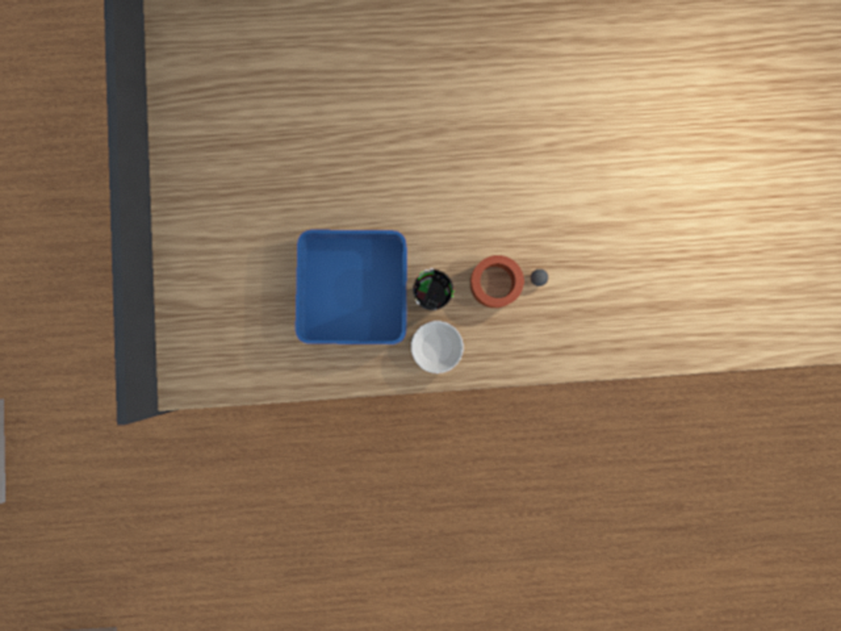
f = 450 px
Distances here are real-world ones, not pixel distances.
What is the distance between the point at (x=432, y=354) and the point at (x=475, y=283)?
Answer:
Around 18.1 centimeters
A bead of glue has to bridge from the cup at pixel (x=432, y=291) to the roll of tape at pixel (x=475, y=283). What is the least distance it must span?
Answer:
Around 5.1 centimeters
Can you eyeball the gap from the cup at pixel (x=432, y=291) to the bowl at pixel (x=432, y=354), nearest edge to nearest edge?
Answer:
Around 2.3 centimeters
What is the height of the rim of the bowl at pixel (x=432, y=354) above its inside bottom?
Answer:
Around 3.6 centimeters
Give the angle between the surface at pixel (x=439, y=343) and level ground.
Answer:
Around 0°
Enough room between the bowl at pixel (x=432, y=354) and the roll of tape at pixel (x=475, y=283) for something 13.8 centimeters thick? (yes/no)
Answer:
No
